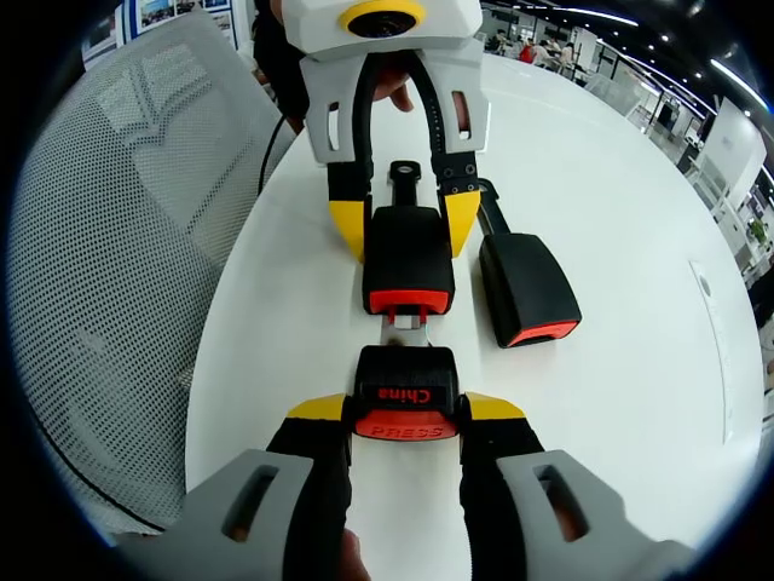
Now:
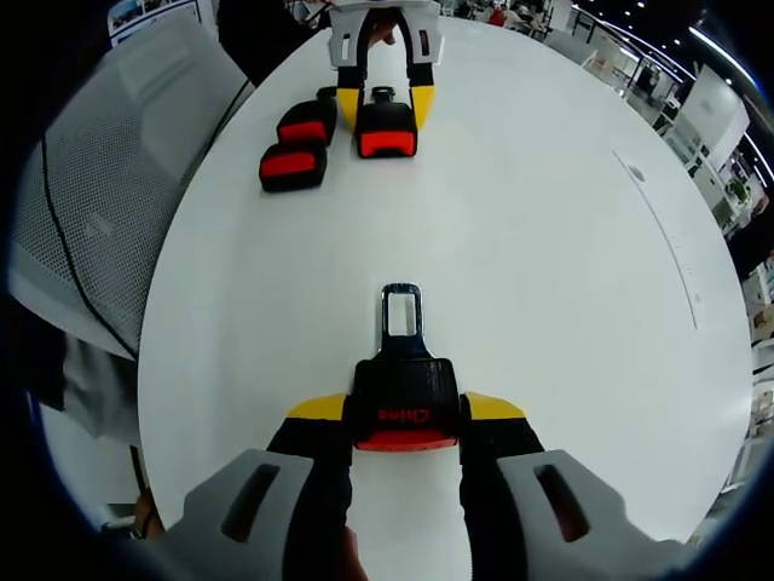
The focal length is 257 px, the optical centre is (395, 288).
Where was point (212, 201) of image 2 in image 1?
[254, 366]
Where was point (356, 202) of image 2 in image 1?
hidden
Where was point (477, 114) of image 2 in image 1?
[588, 227]
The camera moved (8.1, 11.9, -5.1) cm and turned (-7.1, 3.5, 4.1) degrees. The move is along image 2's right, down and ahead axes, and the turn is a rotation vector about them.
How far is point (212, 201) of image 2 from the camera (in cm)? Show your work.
Same point in image 1: (254, 366)
Lens distortion: too large to triangulate
Estimated depth: about 18.6 cm
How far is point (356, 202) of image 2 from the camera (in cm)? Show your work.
Same point in image 1: hidden, so can't triangulate
Estimated depth: about 18.7 cm
